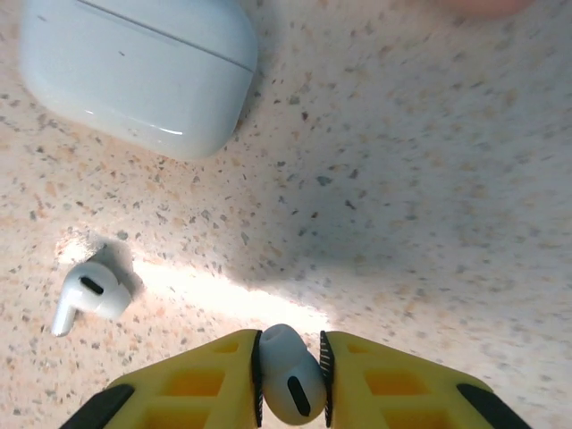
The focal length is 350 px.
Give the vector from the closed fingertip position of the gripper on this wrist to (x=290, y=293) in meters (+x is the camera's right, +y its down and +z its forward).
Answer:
(0.000, -0.008, 0.030)

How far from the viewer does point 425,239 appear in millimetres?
118

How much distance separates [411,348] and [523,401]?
5.1cm

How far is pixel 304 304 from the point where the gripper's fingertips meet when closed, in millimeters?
32

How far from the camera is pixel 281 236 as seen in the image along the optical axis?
0.387ft

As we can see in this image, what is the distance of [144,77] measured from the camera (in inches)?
3.41

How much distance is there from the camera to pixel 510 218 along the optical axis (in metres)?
0.12

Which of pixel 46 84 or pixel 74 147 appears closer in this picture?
pixel 46 84

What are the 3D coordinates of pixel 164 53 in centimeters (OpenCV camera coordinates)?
(-3.0, -4.0, 8.5)

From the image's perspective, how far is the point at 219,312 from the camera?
0.411 feet

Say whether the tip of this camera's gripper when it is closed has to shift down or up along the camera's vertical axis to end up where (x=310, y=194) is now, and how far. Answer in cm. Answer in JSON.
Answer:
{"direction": "up", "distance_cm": 4.2}

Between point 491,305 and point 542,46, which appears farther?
point 491,305

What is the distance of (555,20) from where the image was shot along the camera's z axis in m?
0.10

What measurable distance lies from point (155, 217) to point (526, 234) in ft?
0.41

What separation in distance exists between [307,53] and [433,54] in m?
0.04

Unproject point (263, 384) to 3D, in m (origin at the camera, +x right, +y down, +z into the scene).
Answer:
(-0.006, 0.039, 0.082)

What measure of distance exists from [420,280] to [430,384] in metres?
0.06

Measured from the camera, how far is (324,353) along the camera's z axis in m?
0.08

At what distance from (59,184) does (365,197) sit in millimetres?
101

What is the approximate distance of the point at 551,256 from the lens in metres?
0.12

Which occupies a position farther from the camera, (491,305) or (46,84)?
(491,305)

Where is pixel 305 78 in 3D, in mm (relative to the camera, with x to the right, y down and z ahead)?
(5, -42, 105)

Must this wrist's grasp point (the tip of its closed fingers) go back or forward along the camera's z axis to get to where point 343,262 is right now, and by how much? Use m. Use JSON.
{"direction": "forward", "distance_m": 0.027}

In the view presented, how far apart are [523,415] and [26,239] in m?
0.20

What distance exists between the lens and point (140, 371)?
0.07 meters
